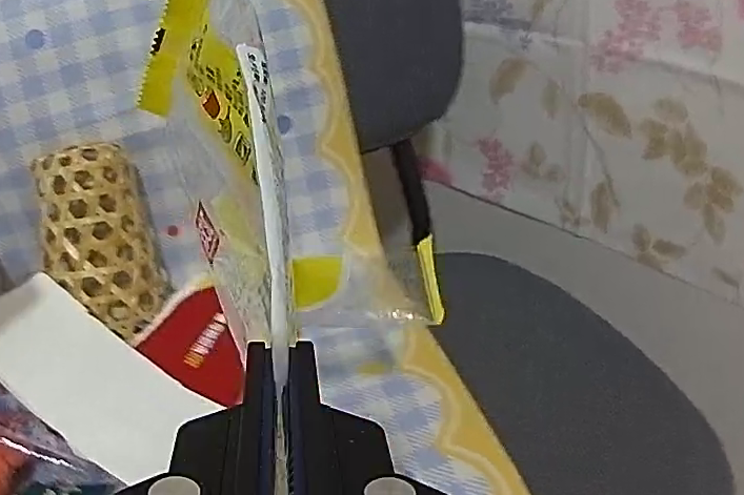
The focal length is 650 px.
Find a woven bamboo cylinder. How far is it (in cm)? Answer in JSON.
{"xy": [96, 215], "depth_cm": 40.3}
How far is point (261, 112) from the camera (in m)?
0.140
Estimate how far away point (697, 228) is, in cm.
45.5
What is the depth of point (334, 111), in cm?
48.6
